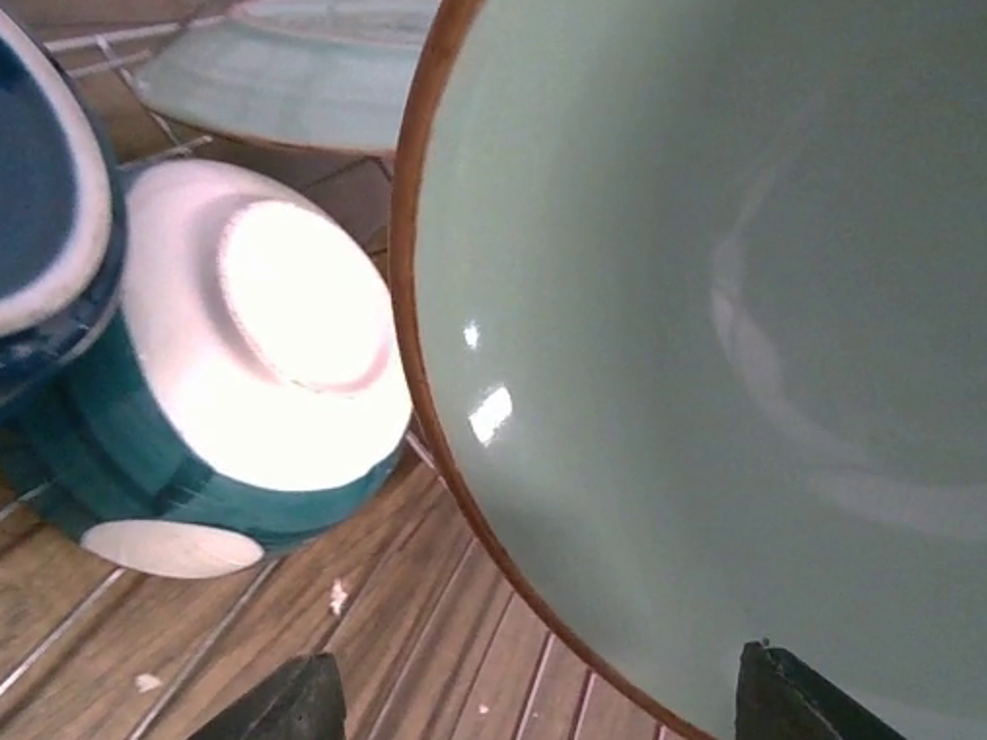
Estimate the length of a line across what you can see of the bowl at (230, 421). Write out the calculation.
Physical span ~ 10.3 cm
Edge pixels: (125, 566), (324, 213)
Span in pixels = sqrt((324 - 125)**2 + (566 - 213)**2) = 405 px
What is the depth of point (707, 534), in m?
0.13
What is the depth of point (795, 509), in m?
0.13
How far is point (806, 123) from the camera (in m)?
0.11
